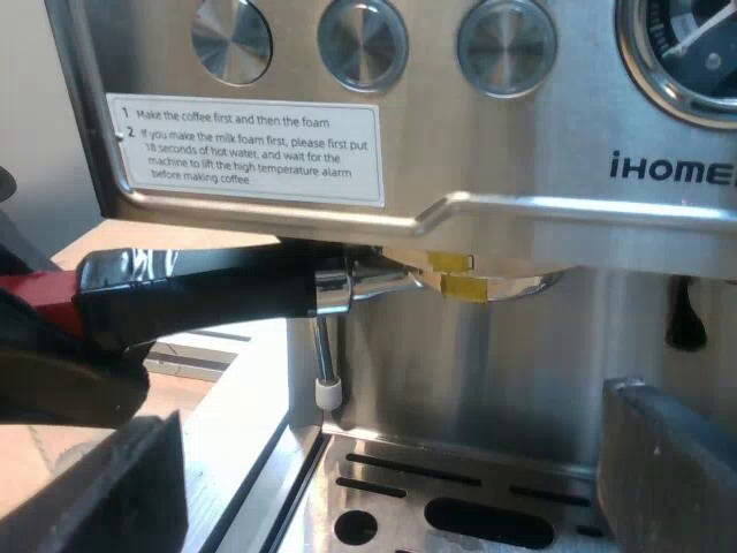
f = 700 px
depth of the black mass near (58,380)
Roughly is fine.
0.22 metres
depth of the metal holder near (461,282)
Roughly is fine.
0.21 metres
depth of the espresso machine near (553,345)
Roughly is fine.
0.31 metres
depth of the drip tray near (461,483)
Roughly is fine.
0.33 metres
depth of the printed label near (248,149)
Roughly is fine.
0.17 metres
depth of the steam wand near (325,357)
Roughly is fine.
0.33 metres
